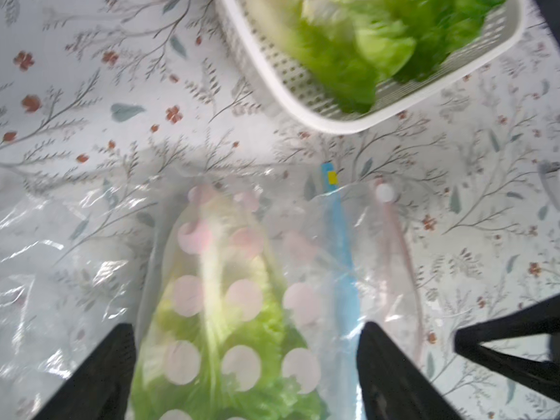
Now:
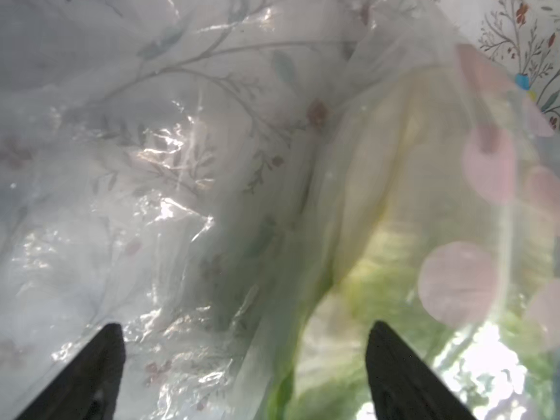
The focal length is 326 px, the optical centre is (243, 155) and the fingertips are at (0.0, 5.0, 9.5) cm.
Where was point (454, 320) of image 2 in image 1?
[189, 314]
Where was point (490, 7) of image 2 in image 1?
[275, 139]
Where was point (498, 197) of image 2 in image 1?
[197, 250]
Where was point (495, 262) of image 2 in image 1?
[200, 280]
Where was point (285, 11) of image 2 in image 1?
[138, 194]
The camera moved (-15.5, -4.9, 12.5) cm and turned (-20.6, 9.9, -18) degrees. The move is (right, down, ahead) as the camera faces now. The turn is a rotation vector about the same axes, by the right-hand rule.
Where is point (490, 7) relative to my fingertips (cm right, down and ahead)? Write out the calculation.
Same point in image 1: (275, 139)
Lens distortion: small
Corrected for the turn = (275, 139) rotated by (20.6, -9.9, 18) degrees = (242, 19)
Parallax in x = 242 - 490 = -248 px
Pixels from centre = 242 - 243 = -1 px
Depth = (focal length * move right - pixels from centre * move ahead) / parallax = (326 * (-15.5) - (-1) * 12.5) / (-248) = (-5053 - (-12.5)) / (-248) = -5040.5 / (-248) = 20.3 cm
Right of the camera ≈ 15.4 cm
Down from the camera ≈ -8.6 cm
From the fingertips = (right, down, depth) - fingertips = (15.4, -8.6, 20.3) - (0.0, 5.0, 9.5) = (15.4, -13.6, 10.8) cm
Would closing now pinch that exact spot? no
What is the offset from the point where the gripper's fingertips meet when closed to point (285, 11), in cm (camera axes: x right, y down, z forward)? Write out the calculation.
Same point in image 1: (138, 194)
Lens distortion: small
Corrected for the turn = (138, 194) rotated by (20.6, -9.9, 18) degrees = (77, 26)
Parallax in x = 77 - 285 = -208 px
Pixels from centre = 77 - 243 = -166 px
Depth = (focal length * move right - pixels from centre * move ahead) / parallax = (326 * (-15.5) - (-166) * 12.5) / (-208) = (-5053 - (-2075)) / (-208) = -2978 / (-208) = 14.3 cm
Right of the camera ≈ 1.8 cm
Down from the camera ≈ -5.9 cm
From the fingertips = (right, down, depth) - fingertips = (1.8, -5.9, 14.3) - (0.0, 5.0, 9.5) = (1.8, -10.9, 4.8) cm
Would closing now pinch that exact spot? no
